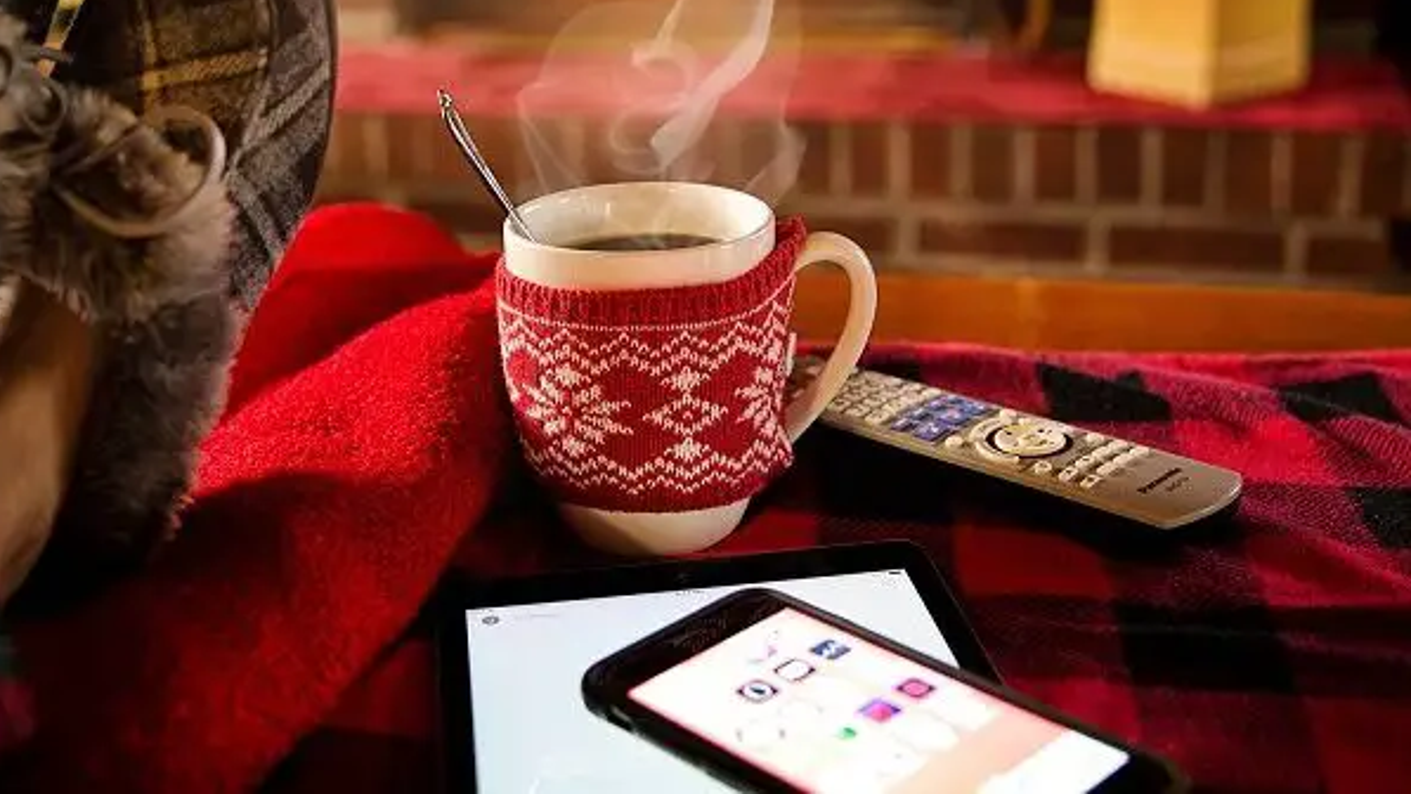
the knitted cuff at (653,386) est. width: 90 millimeters
